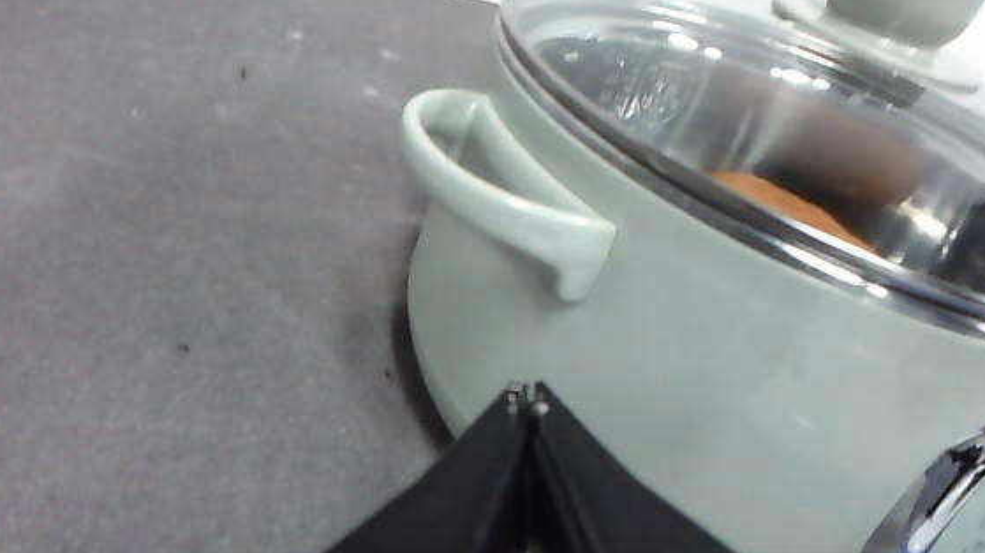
Do you know how far the fingertips are from the lid in mm? A rough figure will do.
Answer: 264 millimeters
